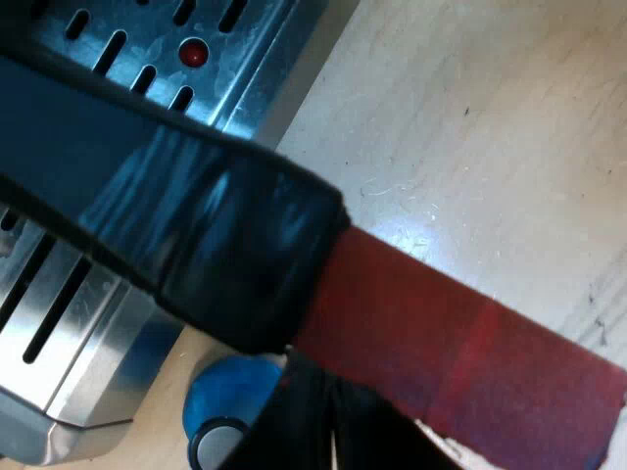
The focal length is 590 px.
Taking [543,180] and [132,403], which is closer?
[132,403]

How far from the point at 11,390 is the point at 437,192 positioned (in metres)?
0.196

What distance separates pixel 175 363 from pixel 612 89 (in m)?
0.247

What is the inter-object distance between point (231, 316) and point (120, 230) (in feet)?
0.065

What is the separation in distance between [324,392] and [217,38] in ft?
0.560

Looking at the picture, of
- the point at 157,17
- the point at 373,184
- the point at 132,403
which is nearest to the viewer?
the point at 157,17

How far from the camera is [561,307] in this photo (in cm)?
28.4

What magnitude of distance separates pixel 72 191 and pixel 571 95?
0.269 metres

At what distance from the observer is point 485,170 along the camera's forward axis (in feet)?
0.939

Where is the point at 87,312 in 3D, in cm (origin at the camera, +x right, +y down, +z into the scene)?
(-8.5, 2.3, 21.7)

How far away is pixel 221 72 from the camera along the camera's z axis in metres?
0.225

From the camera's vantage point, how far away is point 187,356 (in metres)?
0.271

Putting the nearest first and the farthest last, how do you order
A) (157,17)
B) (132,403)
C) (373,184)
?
1. (157,17)
2. (132,403)
3. (373,184)

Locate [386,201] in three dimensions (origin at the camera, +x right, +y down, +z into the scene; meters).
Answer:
(0.031, -0.023, 0.282)

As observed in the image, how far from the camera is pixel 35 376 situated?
0.700 feet

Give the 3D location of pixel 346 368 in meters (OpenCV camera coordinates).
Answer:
(0.004, 0.018, 0.089)

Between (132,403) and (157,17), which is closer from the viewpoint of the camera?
(157,17)

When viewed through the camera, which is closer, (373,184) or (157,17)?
(157,17)

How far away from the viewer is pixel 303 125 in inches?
11.11

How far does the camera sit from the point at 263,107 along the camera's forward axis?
9.18 inches

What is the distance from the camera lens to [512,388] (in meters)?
0.086

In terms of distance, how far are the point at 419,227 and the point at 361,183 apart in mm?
35

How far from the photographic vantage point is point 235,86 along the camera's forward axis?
0.744ft
